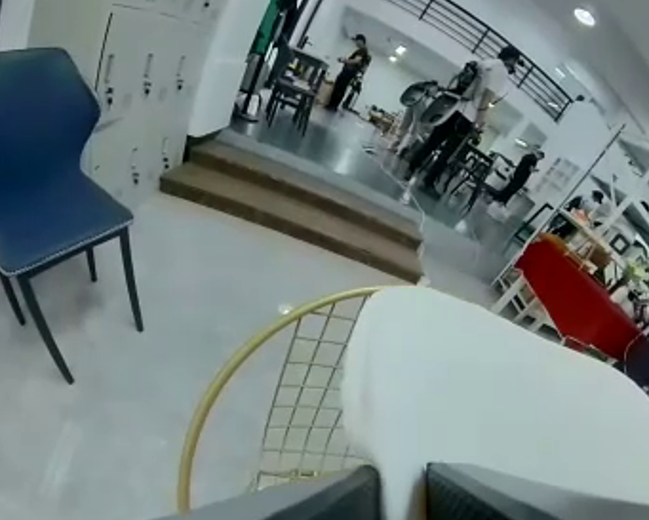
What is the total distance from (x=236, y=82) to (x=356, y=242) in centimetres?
142.2

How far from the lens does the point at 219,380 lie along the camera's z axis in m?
0.282

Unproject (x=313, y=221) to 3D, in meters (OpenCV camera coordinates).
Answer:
(-0.073, -0.240, 1.870)

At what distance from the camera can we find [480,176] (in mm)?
3505

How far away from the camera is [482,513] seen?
49 mm

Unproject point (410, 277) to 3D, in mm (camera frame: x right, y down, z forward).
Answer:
(570, 104, 1888)

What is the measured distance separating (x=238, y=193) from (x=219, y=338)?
104.0 cm

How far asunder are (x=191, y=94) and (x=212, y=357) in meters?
1.486

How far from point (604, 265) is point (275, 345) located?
2192mm

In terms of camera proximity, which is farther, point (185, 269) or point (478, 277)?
point (478, 277)

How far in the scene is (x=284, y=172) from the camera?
210.2cm

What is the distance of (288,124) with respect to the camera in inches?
119.91

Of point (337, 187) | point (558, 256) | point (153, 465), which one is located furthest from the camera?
point (337, 187)

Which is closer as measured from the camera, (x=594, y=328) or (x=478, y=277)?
(x=594, y=328)

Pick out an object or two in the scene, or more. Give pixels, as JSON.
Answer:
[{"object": "cushion", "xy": [511, 400]}]

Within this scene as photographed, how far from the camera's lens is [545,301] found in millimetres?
1416

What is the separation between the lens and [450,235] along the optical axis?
2.350 metres

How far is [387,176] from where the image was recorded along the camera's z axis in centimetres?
284.8
